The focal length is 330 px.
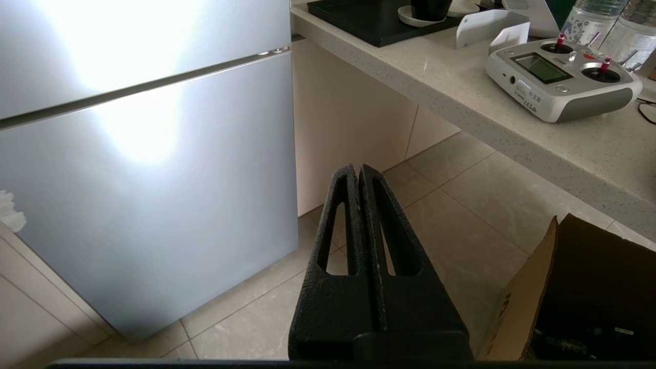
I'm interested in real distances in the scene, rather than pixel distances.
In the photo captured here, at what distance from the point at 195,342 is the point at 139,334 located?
16.5 centimetres

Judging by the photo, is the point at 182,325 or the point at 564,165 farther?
the point at 182,325

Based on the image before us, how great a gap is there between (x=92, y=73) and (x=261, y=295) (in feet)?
2.795

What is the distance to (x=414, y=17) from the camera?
2.331 ft

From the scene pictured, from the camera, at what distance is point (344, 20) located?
0.682 metres

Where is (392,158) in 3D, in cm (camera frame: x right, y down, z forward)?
(28.0, -12.1, 144.3)

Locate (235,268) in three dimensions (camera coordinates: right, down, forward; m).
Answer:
(-0.300, 0.268, 1.097)

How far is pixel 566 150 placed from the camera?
0.430 m

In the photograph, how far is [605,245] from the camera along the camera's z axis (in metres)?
0.882

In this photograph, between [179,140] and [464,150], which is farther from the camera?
[464,150]

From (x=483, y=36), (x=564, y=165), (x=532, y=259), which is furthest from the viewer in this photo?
(x=532, y=259)

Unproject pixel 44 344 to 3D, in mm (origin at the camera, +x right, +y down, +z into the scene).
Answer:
(-773, 434, 918)

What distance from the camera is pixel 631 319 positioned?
90.9 centimetres

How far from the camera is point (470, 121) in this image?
506mm

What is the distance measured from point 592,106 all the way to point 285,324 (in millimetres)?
972

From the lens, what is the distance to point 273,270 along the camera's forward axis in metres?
1.226

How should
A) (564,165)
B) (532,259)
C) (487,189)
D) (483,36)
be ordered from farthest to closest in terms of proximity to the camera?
(487,189), (532,259), (483,36), (564,165)

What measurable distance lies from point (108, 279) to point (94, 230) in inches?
6.59

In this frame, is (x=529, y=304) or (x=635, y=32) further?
(x=529, y=304)

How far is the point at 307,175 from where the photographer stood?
117.0 centimetres

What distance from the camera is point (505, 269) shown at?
1235 mm

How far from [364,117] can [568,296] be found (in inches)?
33.33

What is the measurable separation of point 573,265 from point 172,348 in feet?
4.051
